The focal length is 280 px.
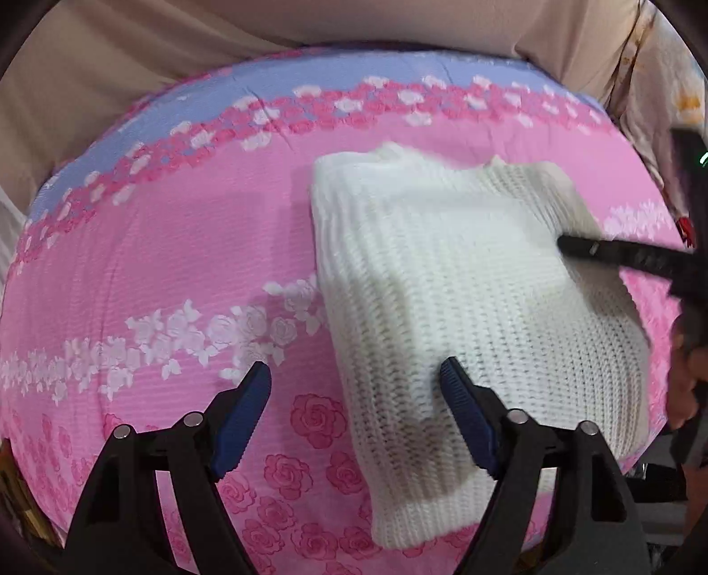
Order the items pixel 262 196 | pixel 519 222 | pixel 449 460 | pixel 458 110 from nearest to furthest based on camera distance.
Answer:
pixel 449 460 → pixel 519 222 → pixel 262 196 → pixel 458 110

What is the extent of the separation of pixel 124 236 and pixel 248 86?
1.013ft

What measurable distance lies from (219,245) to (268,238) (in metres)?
0.048

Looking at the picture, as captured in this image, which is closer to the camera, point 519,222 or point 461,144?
point 519,222

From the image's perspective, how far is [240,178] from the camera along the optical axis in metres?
0.256

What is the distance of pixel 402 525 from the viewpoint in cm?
11.0

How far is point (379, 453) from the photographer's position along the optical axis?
13.0 cm

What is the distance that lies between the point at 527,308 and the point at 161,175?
41.2cm

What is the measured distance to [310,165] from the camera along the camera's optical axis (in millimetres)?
259

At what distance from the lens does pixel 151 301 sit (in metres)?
0.210

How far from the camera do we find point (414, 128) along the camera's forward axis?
0.290 meters

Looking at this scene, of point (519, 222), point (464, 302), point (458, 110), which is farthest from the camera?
point (458, 110)

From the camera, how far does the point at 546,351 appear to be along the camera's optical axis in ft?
0.438

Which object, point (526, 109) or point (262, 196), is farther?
point (526, 109)

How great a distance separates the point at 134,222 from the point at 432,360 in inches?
13.46

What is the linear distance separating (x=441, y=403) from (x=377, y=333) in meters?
0.050

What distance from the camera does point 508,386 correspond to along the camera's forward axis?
0.126 metres

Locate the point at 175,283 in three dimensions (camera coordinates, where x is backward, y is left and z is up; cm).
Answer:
(-21.6, 16.4, 0.4)

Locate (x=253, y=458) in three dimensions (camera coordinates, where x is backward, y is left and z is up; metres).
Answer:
(-0.165, 0.075, -0.126)

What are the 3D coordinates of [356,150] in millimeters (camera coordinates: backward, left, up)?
(-269, -2, 147)

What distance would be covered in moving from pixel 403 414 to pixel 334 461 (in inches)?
3.08

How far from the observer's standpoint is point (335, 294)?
0.558ft

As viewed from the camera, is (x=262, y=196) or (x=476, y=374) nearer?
(x=476, y=374)
